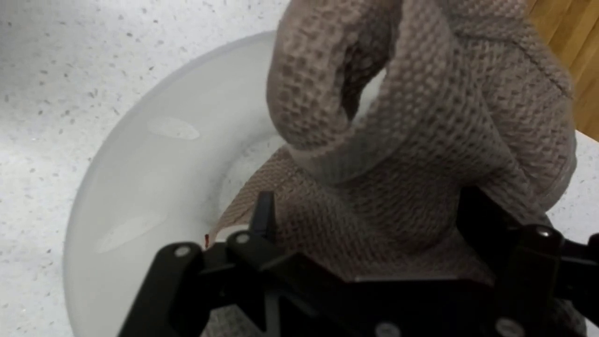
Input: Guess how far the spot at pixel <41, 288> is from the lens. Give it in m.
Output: 0.214 m
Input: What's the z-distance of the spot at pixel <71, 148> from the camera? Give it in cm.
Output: 20.0 cm
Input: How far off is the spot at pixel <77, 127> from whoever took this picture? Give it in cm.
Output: 19.8 cm
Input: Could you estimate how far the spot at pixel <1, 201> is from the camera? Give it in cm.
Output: 20.1 cm
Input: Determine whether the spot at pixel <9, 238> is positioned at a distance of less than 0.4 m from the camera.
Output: yes
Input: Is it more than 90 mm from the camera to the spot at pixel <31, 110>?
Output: yes
